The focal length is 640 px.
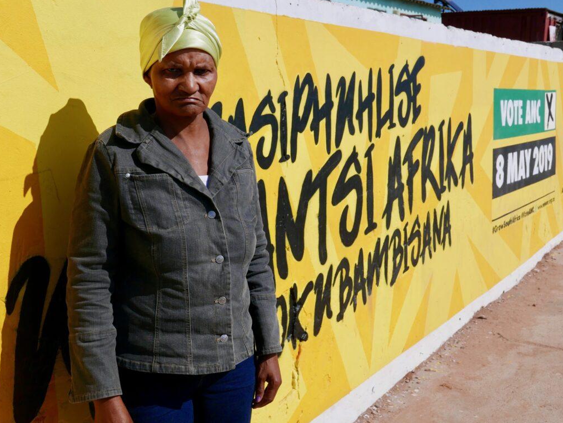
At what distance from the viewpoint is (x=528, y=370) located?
4624mm

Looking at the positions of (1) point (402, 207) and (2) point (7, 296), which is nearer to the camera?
(2) point (7, 296)

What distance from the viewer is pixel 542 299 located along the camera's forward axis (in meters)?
6.31

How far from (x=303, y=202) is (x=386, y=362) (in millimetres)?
1490

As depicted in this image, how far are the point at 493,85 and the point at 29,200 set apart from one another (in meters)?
4.76

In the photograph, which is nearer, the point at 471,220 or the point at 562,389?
the point at 562,389

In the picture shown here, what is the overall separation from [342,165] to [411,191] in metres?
0.99

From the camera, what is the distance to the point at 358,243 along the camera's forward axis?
3.82m

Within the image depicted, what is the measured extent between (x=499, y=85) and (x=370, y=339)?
311 cm

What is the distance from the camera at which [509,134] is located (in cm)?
619

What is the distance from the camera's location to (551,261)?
7636 millimetres

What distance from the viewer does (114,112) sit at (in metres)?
2.22

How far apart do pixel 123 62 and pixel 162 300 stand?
92 cm

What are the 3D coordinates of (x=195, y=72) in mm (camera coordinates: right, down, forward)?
(-246, -397, 1830)

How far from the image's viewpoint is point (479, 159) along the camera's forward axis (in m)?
5.52

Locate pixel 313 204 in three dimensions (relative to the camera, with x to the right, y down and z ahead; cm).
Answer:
(17, -4, 337)

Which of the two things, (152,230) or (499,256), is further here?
(499,256)

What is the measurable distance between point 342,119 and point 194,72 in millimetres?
1815

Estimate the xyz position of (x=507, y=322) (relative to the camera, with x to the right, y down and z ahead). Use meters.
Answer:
(2.00, 0.98, 5.63)

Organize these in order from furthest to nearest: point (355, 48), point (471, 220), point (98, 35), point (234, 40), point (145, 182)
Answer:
point (471, 220), point (355, 48), point (234, 40), point (98, 35), point (145, 182)

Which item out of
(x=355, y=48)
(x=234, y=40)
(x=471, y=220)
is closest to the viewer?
(x=234, y=40)

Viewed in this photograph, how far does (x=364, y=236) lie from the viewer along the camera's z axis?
3879 millimetres

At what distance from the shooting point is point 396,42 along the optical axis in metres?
4.05
